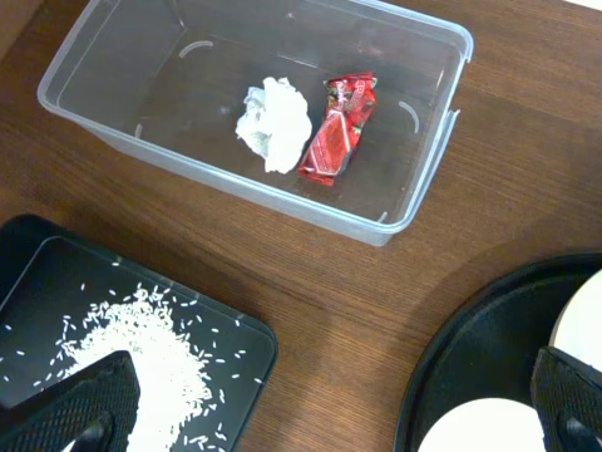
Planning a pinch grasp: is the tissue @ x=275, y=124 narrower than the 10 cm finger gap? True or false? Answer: True
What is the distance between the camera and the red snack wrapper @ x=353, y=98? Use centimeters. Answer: 39.2 cm
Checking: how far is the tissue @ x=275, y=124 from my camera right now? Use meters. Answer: 0.375 m
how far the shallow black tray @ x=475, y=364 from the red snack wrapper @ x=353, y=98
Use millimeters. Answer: 265 mm
